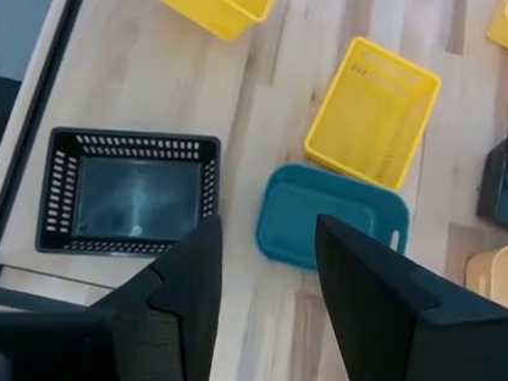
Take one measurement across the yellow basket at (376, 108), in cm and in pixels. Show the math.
Actual size ≈ 12.3 cm
Edges: (327, 94), (421, 137)
Size in the image = √((421 - 327)² + (137 - 94)²) = 103 px
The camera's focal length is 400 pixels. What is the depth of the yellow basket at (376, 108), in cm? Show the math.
Distance from the camera = focal length · actual size / size in the image = 400 · 12.3 / 103 = 47.8 cm
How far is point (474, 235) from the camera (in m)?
0.48
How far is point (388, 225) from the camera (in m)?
0.44
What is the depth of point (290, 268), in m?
0.45
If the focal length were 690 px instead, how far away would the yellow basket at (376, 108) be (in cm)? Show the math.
Distance from the camera = focal length · actual size / size in the image = 690 · 12.3 / 103 = 82.4 cm
